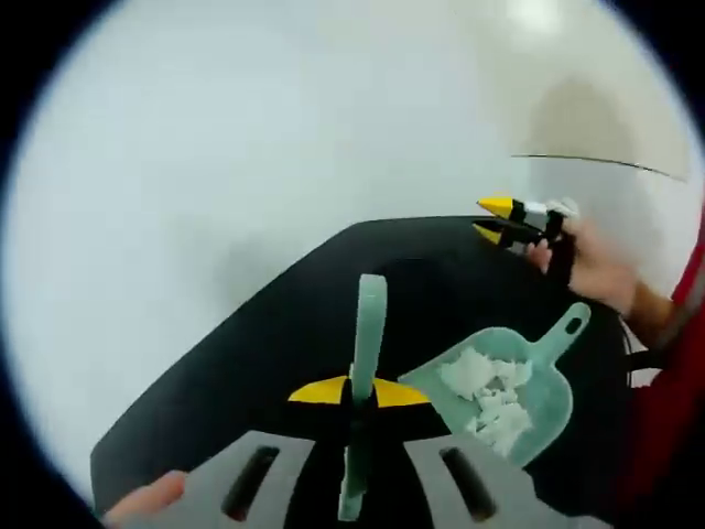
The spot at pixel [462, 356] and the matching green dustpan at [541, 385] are 9.1 cm apart.
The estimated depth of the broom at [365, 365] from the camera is 9.0 cm.
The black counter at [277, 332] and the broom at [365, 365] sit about 32.6 cm from each other.
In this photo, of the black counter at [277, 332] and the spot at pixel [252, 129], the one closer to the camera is the black counter at [277, 332].
